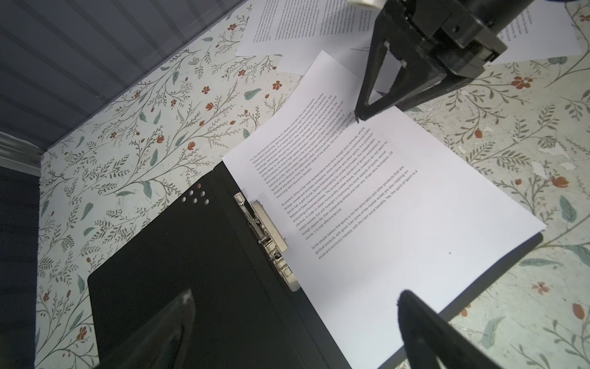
Would the test x > width / 2 evaluate to true for the paper near (390, 219)?
=> yes
Would the paper near (390, 219) be right of centre in a horizontally flipped copy of this image?
=> no
